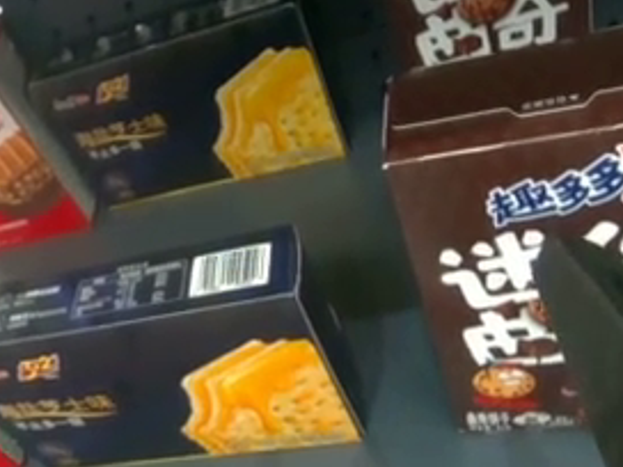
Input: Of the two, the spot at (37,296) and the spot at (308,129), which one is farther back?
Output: the spot at (308,129)
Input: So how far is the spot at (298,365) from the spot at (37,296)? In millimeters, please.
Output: 110 mm
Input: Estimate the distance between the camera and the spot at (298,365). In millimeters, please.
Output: 286 mm
